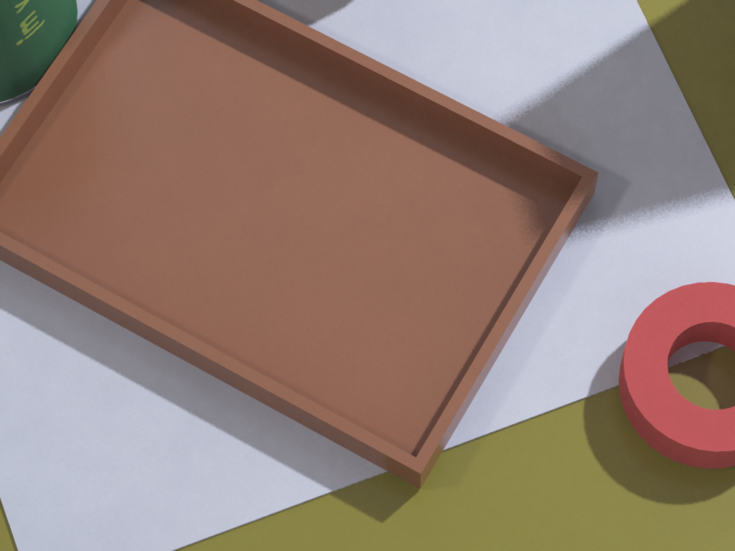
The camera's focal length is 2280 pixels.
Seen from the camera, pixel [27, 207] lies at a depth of 82.1 cm.
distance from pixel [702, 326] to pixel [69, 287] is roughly 22.1 cm
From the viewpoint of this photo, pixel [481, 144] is 82.8 cm away.
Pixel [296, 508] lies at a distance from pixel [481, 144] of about 15.1 cm.
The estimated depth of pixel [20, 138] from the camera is 82.2 cm.
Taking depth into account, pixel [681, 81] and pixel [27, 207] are 24.4 cm apart.
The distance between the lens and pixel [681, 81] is 84.2 cm.
